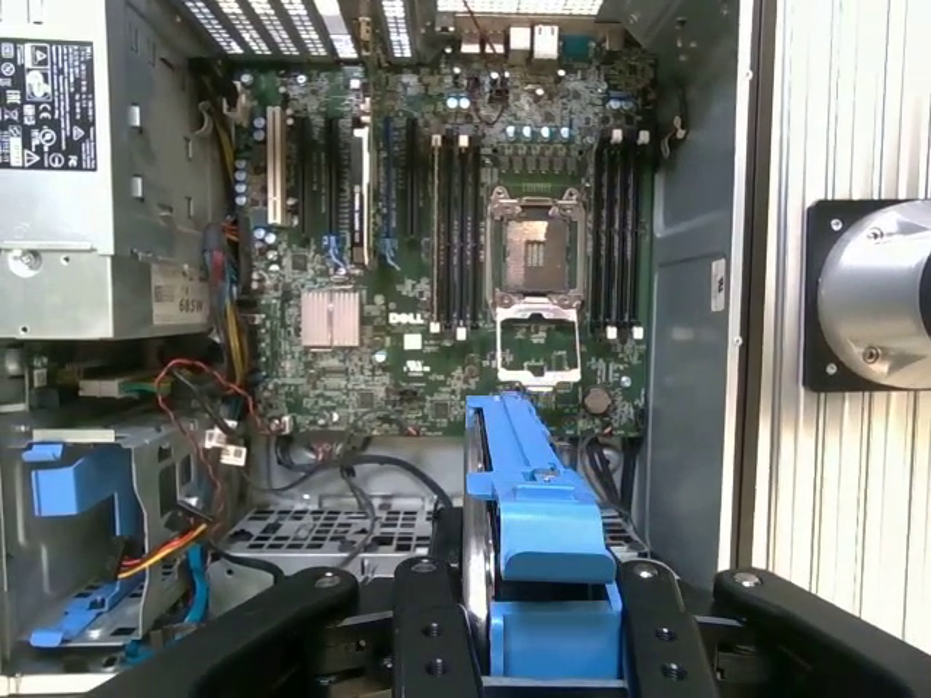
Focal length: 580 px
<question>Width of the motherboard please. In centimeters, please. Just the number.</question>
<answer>31.5</answer>
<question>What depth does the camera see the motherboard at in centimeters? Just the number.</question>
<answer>45.2</answer>
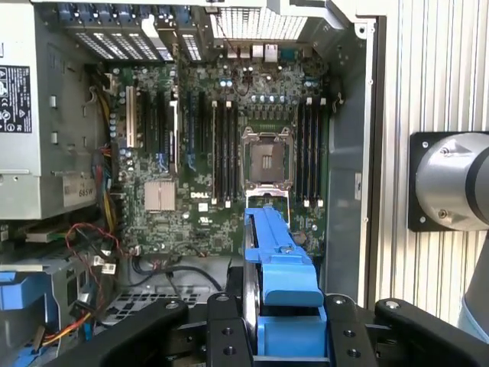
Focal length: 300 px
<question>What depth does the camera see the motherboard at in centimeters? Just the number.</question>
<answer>45.5</answer>
